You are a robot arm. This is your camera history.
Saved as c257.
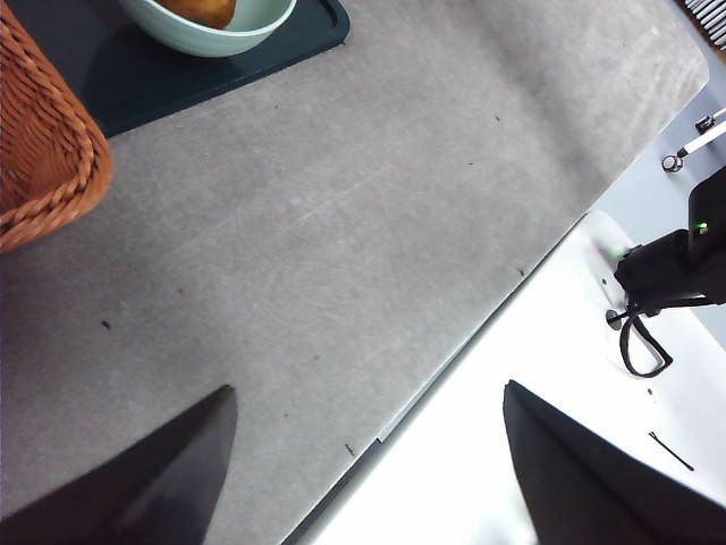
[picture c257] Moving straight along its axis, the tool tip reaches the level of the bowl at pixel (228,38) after 9 in.
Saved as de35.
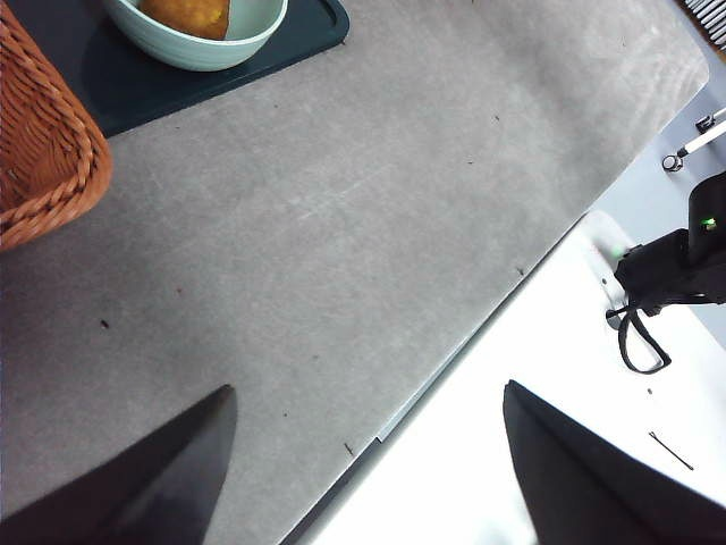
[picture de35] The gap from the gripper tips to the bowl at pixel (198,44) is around 11 in.
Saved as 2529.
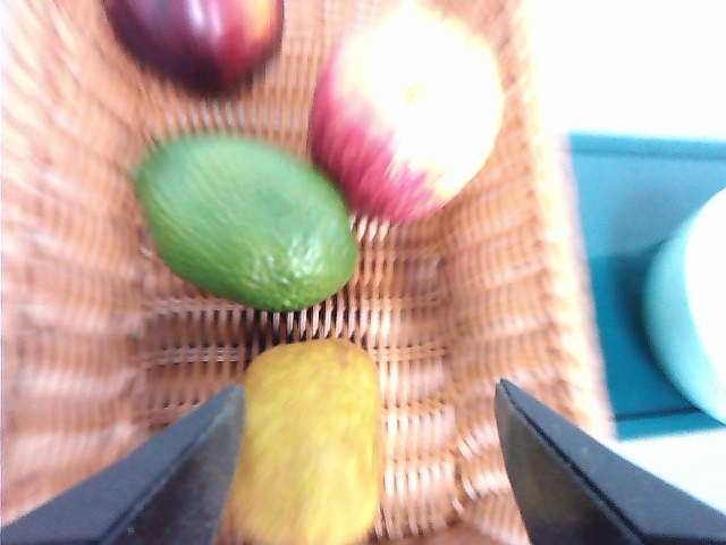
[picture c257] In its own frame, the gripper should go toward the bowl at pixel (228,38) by 3 in to the left and 4 in up.
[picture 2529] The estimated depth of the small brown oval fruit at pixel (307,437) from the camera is 6 in.
